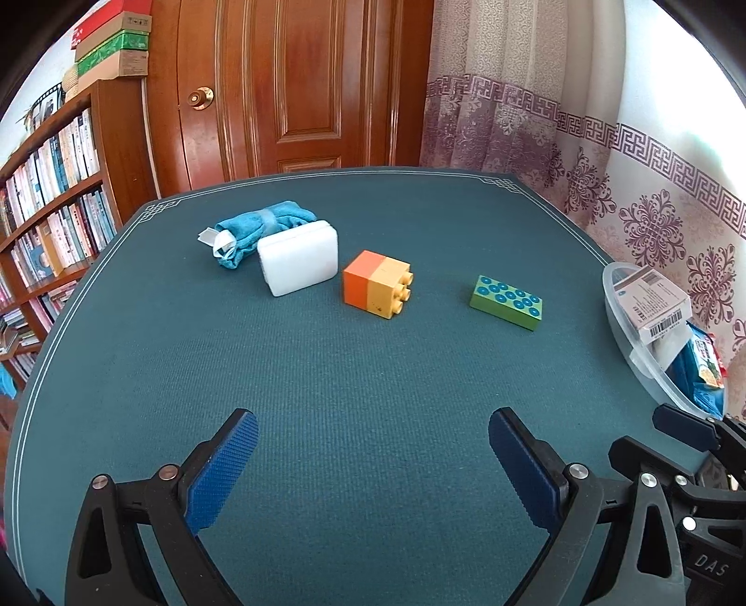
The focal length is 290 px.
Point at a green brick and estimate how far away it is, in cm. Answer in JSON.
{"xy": [495, 297], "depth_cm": 21.3}
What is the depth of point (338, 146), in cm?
72.3
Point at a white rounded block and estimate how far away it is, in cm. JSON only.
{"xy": [299, 257], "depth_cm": 20.6}
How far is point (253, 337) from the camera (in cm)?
19.4
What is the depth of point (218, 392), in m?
0.162
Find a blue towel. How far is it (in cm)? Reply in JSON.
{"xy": [252, 226], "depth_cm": 23.1}
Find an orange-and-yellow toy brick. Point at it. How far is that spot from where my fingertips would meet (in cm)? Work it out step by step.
Where the fingertips would meet: pixel (375, 402), depth: about 13.1 cm
Orange-and-yellow toy brick: pixel (376, 280), depth: about 19.2 cm
Ahead = object depth - fingertip depth = 19.2 - 13.1 = 6.1 cm
Right of the fingertips: about 0.1 cm
Down from the fingertips: about -6.6 cm
Distance = sqrt(ahead^2 + right^2 + down^2) = sqrt(6.1^2 + 0.1^2 + (-6.6)^2) = 9.0 cm
